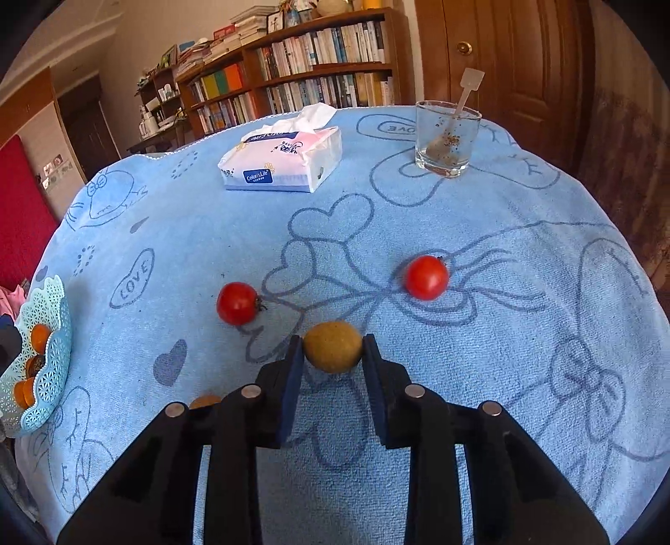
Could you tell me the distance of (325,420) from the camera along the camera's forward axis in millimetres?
118

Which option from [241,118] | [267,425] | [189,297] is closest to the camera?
[267,425]

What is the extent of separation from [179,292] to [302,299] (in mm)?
114

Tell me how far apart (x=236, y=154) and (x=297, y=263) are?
17.3 cm

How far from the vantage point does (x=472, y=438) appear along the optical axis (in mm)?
60

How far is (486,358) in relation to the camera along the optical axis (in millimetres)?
124

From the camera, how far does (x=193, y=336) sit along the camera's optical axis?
0.164 meters

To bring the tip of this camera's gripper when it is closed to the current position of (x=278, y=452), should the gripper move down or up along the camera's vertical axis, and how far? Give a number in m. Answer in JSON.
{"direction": "down", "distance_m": 0.055}

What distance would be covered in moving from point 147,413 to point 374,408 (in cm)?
15.7

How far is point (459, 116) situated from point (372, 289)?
19.4cm

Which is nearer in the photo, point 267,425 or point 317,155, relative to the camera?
point 267,425

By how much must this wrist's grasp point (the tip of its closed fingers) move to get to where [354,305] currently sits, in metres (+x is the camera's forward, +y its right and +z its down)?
(0.033, 0.012, -0.018)

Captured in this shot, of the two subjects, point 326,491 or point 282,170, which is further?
point 282,170

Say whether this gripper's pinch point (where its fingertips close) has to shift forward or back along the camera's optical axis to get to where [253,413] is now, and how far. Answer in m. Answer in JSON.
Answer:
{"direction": "back", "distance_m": 0.060}

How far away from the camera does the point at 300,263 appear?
0.631 ft

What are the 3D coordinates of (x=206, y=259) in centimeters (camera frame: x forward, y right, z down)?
(21.4, -11.5, -1.5)

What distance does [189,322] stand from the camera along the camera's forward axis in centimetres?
17.3

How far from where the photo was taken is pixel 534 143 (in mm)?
796

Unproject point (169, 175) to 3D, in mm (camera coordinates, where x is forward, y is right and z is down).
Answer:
(382, -302, -187)

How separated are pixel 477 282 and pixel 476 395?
0.255 ft

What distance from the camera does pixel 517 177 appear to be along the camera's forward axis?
0.224m

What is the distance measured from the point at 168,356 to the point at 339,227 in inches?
6.68

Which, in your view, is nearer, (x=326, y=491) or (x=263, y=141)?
(x=326, y=491)

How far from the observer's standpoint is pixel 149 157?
1.370 ft

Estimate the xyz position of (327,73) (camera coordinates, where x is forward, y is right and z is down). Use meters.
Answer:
(0.917, -0.026, -0.933)

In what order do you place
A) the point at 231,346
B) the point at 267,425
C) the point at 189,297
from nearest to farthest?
the point at 267,425 → the point at 231,346 → the point at 189,297

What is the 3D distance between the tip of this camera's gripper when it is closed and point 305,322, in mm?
37
